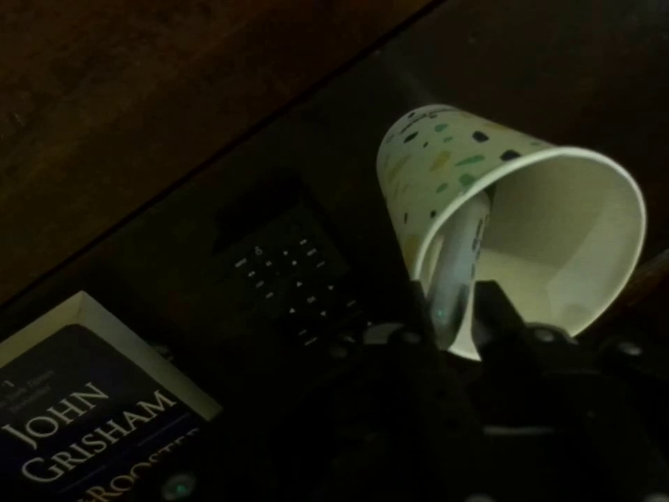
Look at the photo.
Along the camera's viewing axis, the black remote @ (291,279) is 0.264 metres out.
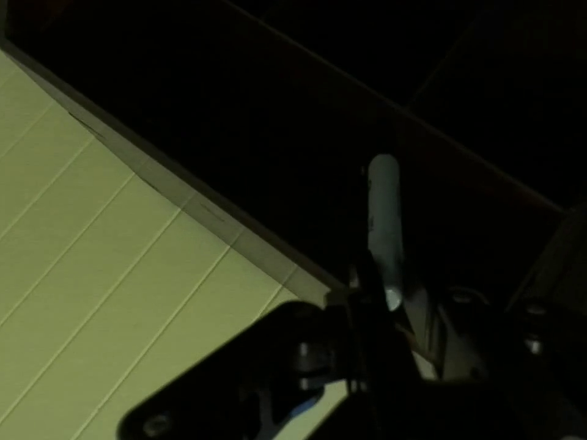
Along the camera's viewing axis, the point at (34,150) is 0.624 metres out.
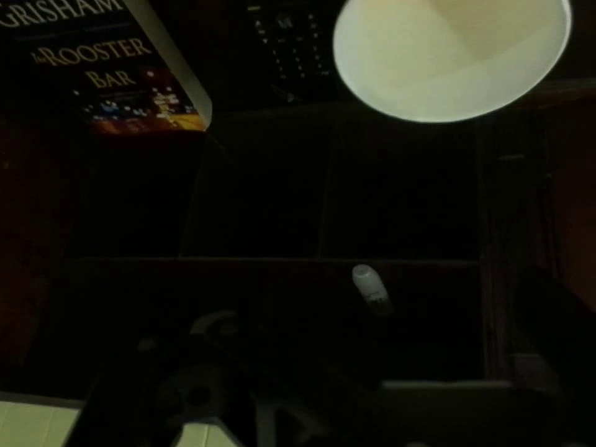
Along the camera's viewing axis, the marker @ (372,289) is 0.344 metres out.
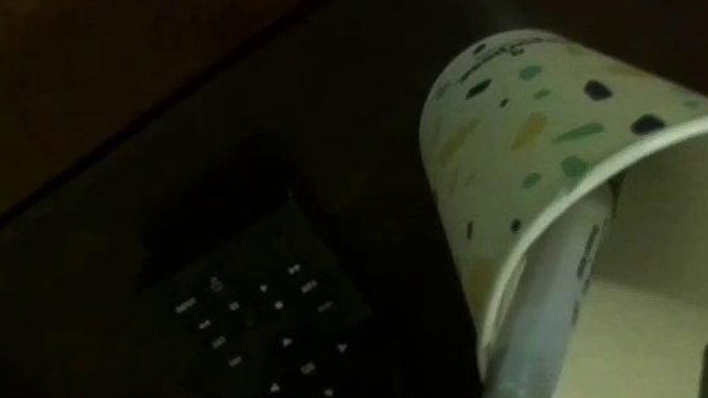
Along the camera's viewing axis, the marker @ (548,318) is 0.183 metres out.
